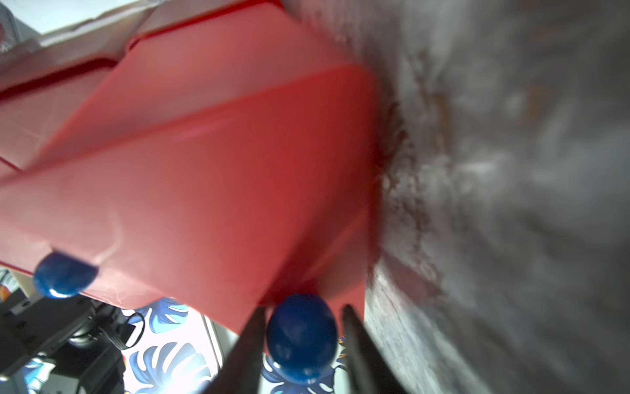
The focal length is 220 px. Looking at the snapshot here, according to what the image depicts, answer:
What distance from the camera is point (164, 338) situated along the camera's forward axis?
0.655 m

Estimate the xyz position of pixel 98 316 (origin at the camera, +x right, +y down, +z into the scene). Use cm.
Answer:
(-26.5, 14.9, 28.2)

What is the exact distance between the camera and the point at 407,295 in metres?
0.077

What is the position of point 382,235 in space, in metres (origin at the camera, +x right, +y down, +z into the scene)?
(0.029, 0.015, 0.083)

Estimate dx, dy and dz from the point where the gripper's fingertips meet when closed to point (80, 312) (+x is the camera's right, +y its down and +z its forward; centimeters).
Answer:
(-24.2, 7.0, 14.2)

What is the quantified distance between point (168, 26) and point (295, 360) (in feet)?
0.451

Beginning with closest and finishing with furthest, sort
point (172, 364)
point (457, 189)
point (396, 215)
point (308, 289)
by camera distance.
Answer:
point (457, 189), point (396, 215), point (308, 289), point (172, 364)

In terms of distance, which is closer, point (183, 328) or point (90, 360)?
point (90, 360)

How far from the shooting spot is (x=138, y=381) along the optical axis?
65.3 cm

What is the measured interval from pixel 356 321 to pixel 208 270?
0.192ft

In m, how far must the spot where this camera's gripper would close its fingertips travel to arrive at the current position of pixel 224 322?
0.036

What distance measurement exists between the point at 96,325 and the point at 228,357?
0.366 meters

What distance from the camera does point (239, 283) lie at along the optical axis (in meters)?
0.083

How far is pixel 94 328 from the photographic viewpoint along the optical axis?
301 mm

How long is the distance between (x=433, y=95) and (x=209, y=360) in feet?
2.725

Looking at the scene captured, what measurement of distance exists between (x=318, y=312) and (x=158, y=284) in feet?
0.191

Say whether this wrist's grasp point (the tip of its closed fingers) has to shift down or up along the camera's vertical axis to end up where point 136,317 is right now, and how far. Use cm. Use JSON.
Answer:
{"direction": "down", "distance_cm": 12.7}

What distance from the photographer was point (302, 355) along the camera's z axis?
0.079 m

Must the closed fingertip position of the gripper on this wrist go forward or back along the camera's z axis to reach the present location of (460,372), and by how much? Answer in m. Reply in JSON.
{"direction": "back", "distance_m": 0.038}

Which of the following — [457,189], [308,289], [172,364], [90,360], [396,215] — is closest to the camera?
[457,189]

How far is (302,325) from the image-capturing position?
8.2 cm

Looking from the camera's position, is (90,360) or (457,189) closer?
(457,189)

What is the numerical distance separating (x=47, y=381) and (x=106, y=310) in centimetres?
11.6

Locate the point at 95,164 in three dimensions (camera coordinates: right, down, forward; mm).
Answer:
(-49, -6, 51)

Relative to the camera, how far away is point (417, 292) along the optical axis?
0.220 feet

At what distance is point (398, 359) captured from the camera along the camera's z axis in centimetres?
12.7

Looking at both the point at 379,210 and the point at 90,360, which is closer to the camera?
the point at 379,210
